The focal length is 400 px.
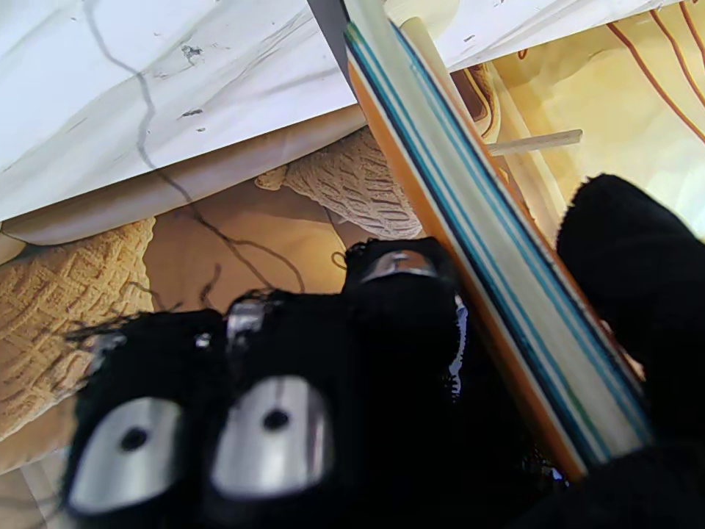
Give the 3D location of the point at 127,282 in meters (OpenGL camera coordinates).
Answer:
(-0.270, -0.022, -0.512)

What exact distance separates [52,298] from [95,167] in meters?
0.235

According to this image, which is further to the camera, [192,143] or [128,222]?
[128,222]

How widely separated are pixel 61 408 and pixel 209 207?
283mm

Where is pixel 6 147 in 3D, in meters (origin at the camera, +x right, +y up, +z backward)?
(-0.234, 0.080, -0.293)

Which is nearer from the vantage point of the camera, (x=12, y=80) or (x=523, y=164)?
(x=12, y=80)

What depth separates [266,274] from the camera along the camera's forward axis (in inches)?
20.11

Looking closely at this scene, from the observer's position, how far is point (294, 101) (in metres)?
0.384

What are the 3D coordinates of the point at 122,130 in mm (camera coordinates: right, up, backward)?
(-176, 103, -326)

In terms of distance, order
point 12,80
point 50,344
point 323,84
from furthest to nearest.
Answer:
point 50,344 → point 323,84 → point 12,80

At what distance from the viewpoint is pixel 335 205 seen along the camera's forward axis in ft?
1.727

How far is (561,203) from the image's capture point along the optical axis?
1.742 ft

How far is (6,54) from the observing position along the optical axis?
227mm

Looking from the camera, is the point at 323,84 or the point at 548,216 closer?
the point at 323,84

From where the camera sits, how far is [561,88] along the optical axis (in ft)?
1.898

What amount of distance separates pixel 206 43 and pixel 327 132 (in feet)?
0.856

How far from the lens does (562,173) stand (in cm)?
54.4

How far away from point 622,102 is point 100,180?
2.273 ft

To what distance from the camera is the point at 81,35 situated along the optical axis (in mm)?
234

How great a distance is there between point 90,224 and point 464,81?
51.9 cm

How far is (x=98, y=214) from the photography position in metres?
0.500

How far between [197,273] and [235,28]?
0.316 m

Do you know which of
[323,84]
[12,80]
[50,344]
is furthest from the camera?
[50,344]
